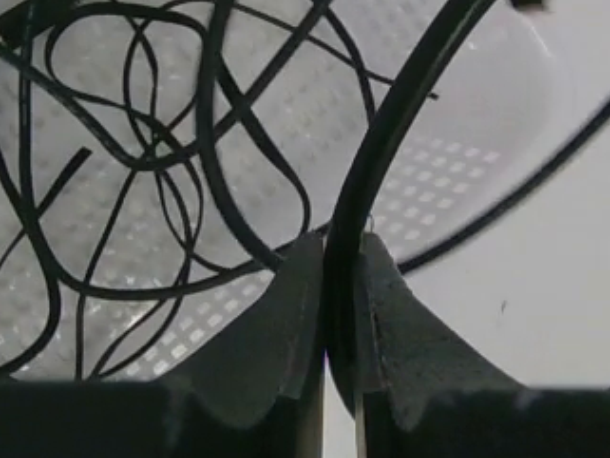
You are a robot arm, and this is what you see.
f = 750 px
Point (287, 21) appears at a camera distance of 38.5 centimeters.
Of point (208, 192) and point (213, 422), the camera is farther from point (208, 192).
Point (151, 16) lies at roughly 35.7 centimeters from the camera.
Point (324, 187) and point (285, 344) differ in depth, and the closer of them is point (285, 344).
